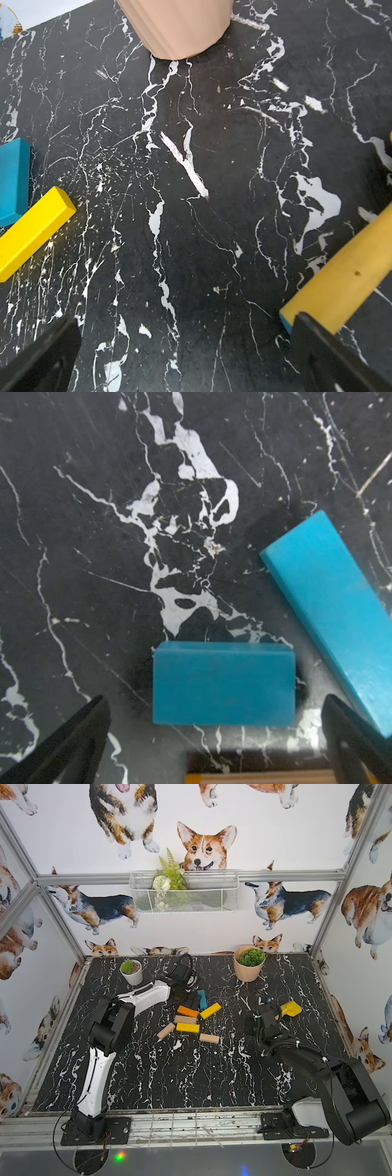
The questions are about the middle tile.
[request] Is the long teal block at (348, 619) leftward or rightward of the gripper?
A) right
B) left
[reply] A
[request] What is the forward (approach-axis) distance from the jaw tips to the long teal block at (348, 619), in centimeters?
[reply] 1.1 cm
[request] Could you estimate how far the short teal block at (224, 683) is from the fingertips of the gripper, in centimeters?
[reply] 1.3 cm
